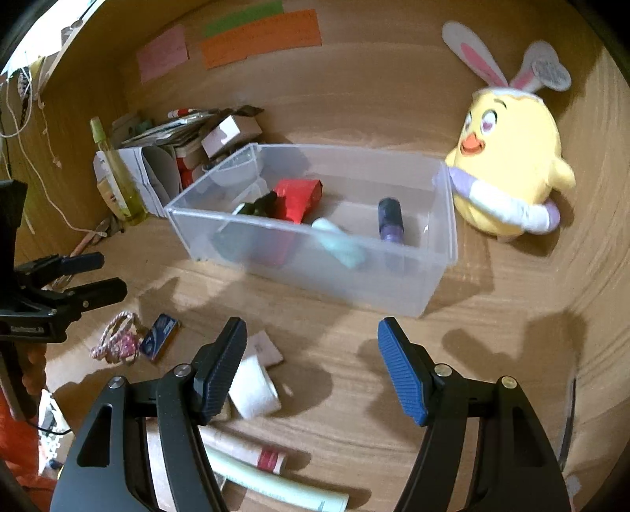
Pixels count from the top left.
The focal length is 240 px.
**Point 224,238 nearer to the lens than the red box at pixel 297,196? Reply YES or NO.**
YES

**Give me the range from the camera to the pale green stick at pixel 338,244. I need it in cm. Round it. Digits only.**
16

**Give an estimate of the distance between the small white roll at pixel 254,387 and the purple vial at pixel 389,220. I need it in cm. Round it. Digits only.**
19

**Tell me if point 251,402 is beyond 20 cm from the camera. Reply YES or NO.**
NO

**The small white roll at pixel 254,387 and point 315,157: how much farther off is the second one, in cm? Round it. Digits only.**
16

